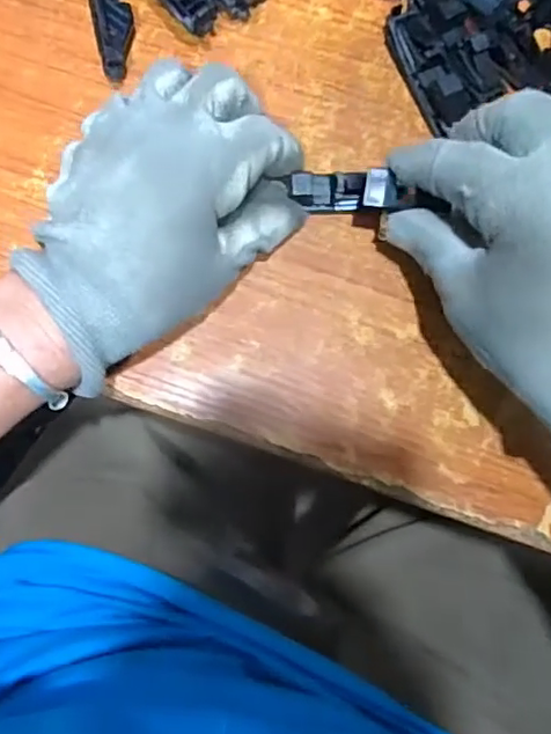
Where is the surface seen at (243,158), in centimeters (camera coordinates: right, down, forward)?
(-1.4, -8.5, 27.2)

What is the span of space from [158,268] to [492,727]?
0.332 m

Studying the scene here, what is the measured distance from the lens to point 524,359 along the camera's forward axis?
0.265m

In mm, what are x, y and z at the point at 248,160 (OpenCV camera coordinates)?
(-12, -85, 274)

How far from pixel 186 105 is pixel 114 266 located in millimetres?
75

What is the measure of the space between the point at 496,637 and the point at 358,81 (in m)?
0.331

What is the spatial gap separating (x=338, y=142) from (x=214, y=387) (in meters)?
0.138

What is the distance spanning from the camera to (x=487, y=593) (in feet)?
1.450

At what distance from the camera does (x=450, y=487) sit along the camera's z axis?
1.062 feet

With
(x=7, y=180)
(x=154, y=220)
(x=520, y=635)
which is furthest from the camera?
(x=520, y=635)

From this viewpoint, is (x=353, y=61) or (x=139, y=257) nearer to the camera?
(x=139, y=257)

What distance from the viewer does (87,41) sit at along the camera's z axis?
0.333 metres

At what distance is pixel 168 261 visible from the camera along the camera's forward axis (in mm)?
263

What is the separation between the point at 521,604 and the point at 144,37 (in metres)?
0.400

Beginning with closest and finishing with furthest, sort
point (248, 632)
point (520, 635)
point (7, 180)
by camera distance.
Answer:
point (7, 180)
point (248, 632)
point (520, 635)

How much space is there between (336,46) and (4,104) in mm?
172

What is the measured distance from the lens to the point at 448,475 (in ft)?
1.064

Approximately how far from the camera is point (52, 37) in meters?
0.332

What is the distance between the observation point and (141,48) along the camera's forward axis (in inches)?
13.22

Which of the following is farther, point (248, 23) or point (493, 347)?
point (248, 23)

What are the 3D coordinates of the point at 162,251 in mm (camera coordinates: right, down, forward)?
(-45, -45, 260)

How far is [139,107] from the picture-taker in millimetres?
276

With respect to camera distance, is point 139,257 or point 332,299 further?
point 332,299
